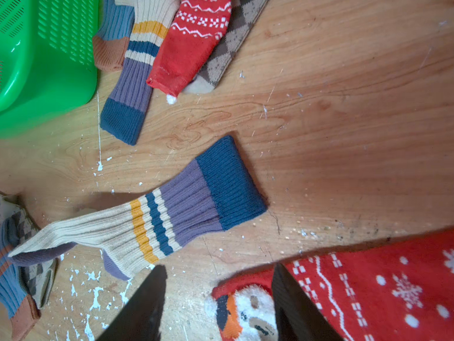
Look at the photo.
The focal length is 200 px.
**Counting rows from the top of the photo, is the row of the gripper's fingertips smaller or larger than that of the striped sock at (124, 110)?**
larger

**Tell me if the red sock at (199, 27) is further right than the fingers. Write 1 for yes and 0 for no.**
0

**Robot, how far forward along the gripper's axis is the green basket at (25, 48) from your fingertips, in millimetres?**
160 mm

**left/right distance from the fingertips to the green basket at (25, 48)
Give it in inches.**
7.7 in left

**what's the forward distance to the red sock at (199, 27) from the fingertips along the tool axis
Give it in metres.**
0.184 m

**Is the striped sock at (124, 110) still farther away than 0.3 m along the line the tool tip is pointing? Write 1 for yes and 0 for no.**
0

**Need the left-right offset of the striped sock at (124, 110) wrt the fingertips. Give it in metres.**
0.129 m left

